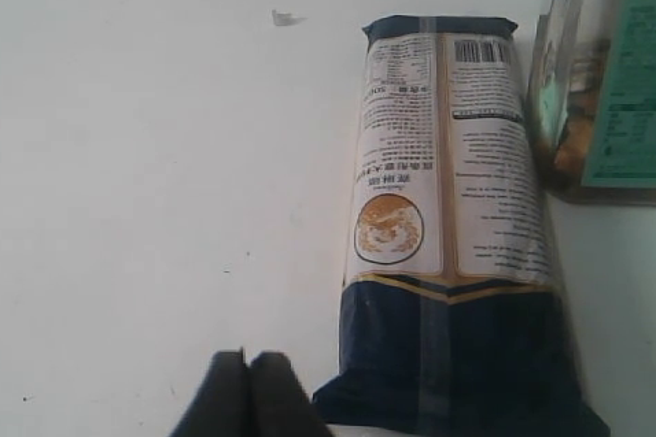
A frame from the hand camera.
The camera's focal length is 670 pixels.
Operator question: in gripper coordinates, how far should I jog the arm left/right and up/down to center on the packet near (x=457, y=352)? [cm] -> Go 7.5 cm right and 5.6 cm down.
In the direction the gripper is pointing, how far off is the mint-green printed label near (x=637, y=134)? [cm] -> About 18.2 cm, forward only.
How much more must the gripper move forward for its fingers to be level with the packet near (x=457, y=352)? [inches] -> Roughly 4.2 in ahead of the tips.
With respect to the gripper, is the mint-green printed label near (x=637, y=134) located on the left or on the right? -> Right, I think.
